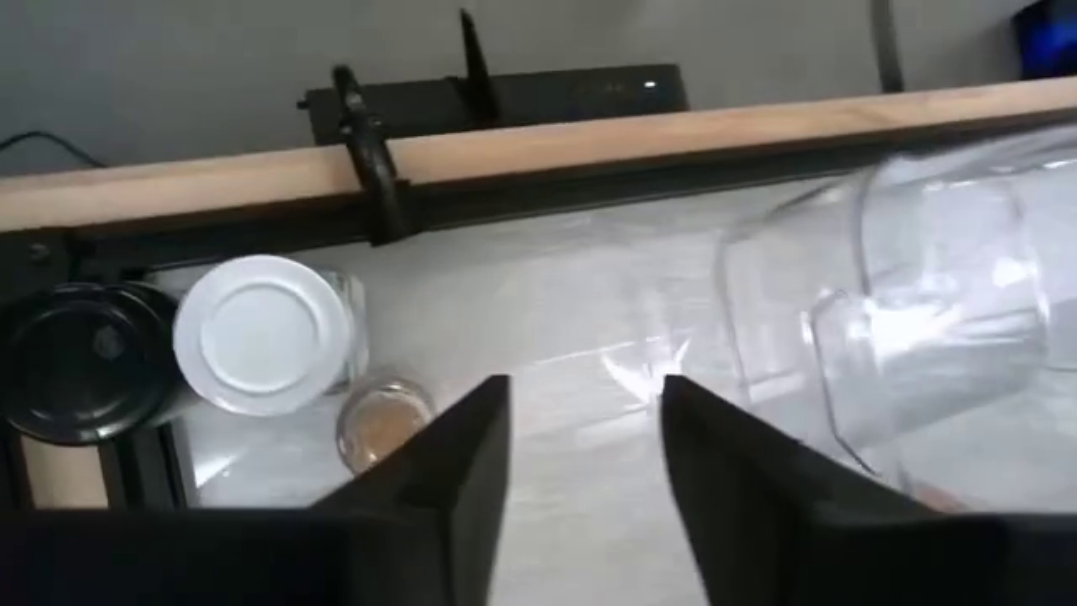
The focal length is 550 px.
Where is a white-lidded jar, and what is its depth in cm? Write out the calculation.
Position in the image: (266, 332)
Opposite edges: (192, 386), (332, 284)
Size in pixels = sqrt((332 - 192)^2 + (386 - 284)^2) = 173 px
Physical size ≈ 4.4 cm
Depth = focal length * physical size / size in pixels = 550 * 4.4 / 173 = 14.0 cm
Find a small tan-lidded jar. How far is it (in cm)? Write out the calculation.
Position in the image: (386, 423)
Opposite edges: (336, 448), (420, 385)
Size in pixels = sqrt((420 - 336)^2 + (448 - 385)^2) = 105 px
Physical size ≈ 4.7 cm
Depth = focal length * physical size / size in pixels = 550 * 4.7 / 105 = 24.6 cm
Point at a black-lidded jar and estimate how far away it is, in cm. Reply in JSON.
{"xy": [86, 361], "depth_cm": 14.3}
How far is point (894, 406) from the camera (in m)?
0.337
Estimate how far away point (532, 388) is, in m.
0.281
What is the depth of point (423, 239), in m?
0.267
